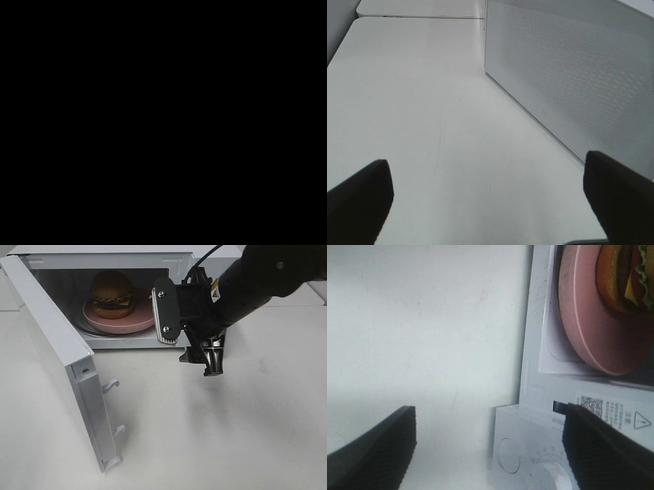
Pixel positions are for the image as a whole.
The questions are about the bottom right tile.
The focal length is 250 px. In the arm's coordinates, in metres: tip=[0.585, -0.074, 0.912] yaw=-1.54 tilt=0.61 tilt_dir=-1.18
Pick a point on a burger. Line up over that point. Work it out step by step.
Burger: pixel (626, 275)
Where the gripper would land: (396, 366)
Gap right in the picture: about 0.252 m
Gap up in the picture: about 0.099 m
Picture right, in the arm's axes = (cos(yaw), sin(yaw)) = (cos(-1.54), sin(-1.54)) = (0.031, -1.000)
Picture up, in the arm's axes = (-sin(yaw), cos(yaw)) = (1.000, 0.031)
Move = gap right * picture right + gap up * picture up = 0.252 * (0.031, -1.000) + 0.099 * (1.000, 0.031) = (0.107, -0.249) m
Target = tip + move = (0.585, -0.074) + (0.107, -0.249) = (0.692, -0.323) m
Length of the move = sqrt(0.107^2 + (-0.249)^2) = 0.271 m
Lined up already (within 0.02 m)? 0.271 >= 0.02, so no
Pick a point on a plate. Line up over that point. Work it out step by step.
Plate: pixel (587, 332)
Where the gripper would land: (396, 366)
Gap right in the picture: about 0.213 m
Gap up in the picture: about 0.030 m
Picture right, in the arm's axes = (cos(yaw), sin(yaw)) = (cos(-1.54), sin(-1.54)) = (0.031, -1.000)
Picture up, in the arm's axes = (-sin(yaw), cos(yaw)) = (1.000, 0.031)
Move = gap right * picture right + gap up * picture up = 0.213 * (0.031, -1.000) + 0.030 * (1.000, 0.031) = (0.037, -0.212) m
Target = tip + move = (0.585, -0.074) + (0.037, -0.212) = (0.622, -0.286) m
Length of the move = sqrt(0.037^2 + (-0.212)^2) = 0.215 m
Lined up already (within 0.02 m)? 0.215 >= 0.02, so no
